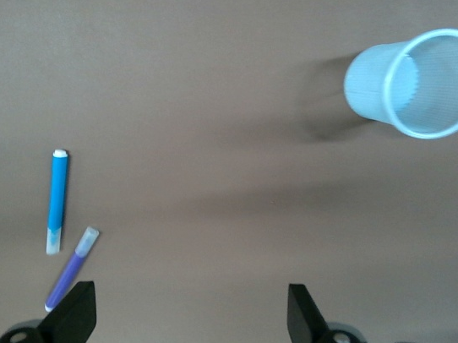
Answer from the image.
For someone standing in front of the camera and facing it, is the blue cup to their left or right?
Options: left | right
left

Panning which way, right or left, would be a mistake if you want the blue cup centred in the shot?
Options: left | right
left

